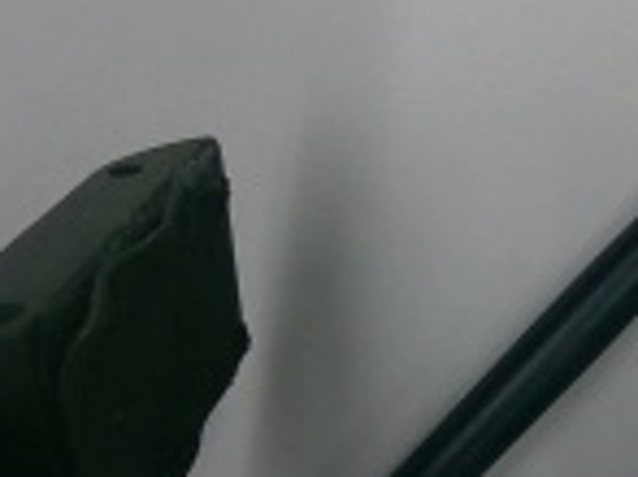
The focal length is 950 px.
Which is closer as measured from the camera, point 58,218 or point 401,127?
point 58,218

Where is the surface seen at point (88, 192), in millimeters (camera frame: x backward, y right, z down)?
(-92, -20, -4)

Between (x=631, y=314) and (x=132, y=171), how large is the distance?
0.187 ft

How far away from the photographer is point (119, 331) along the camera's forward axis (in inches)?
3.15

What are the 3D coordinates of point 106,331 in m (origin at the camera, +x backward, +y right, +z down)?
(-0.078, -0.016, 0.007)

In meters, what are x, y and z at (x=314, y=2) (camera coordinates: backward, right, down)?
(-0.118, 0.000, -0.029)

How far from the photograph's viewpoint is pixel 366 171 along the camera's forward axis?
0.116 metres

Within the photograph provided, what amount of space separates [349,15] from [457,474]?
0.187 ft

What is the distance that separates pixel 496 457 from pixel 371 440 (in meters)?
0.015

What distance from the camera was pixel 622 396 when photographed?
0.109 m

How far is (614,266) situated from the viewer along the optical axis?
0.107 meters

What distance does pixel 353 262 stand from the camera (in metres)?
0.115

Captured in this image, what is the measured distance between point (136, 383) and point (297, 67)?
0.162 ft

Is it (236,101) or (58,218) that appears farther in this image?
(236,101)

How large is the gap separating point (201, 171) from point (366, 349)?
0.104ft

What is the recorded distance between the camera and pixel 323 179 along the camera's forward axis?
0.116 m

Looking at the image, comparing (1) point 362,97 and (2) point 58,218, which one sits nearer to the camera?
(2) point 58,218

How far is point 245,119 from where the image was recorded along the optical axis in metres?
0.118

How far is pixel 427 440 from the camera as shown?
0.111m

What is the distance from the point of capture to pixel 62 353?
0.074 m
